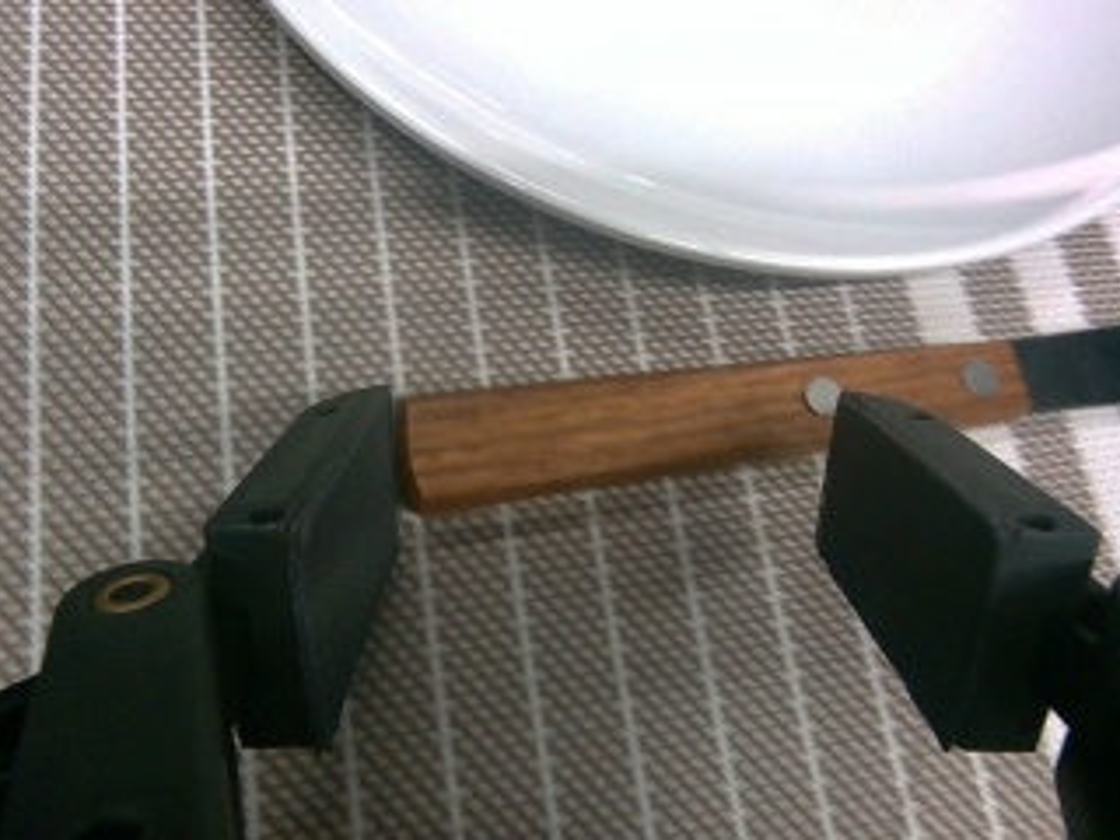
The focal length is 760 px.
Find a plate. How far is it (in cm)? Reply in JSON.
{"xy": [845, 138], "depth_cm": 13.2}
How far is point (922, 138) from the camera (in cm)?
13.4
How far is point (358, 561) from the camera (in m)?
0.078
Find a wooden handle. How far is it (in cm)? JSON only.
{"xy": [502, 446], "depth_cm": 10.1}
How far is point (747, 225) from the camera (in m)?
0.111
